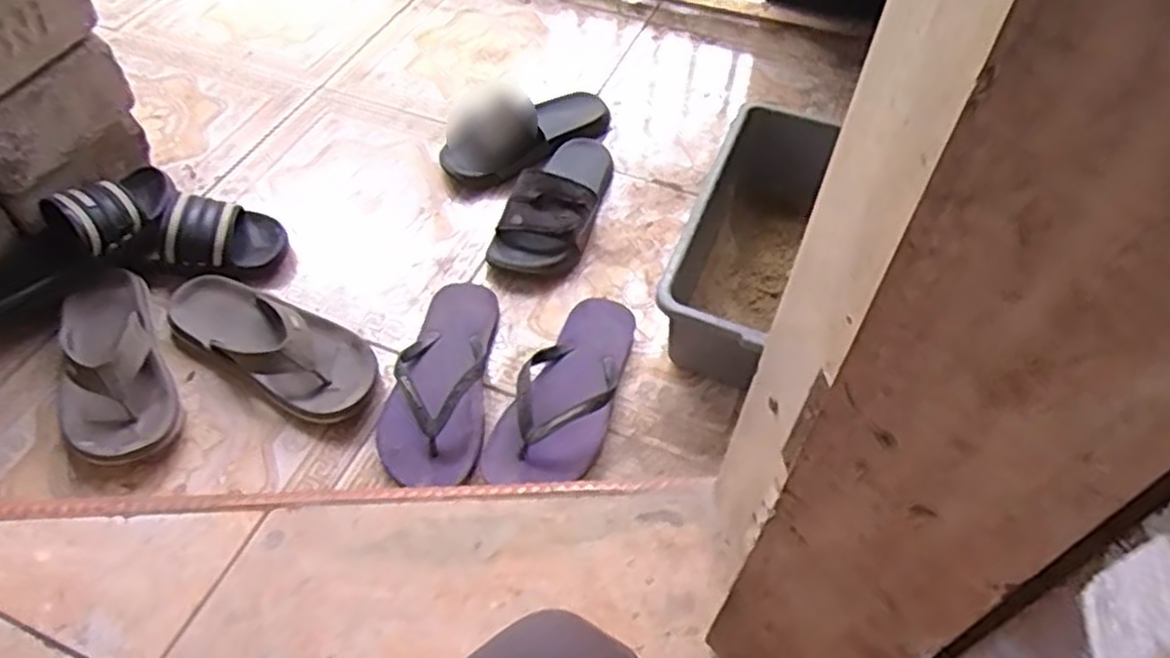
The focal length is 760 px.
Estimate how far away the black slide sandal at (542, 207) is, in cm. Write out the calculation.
Opposite edges: (580, 138), (525, 274)
Actual span ≈ 19.2 cm
Span in the image = √((580 - 525)² + (274 - 138)²) = 147 px
Distance = focal length · actual span / span in the image = 760 · 19.2 / 147 = 99.3 cm
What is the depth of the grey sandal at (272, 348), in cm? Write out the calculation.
Opposite edges: (169, 298), (368, 397)
Actual span ≈ 24.8 cm
Span in the image = √((368 - 169)² + (397 - 298)²) = 222 px
Distance = focal length · actual span / span in the image = 760 · 24.8 / 222 = 84.9 cm
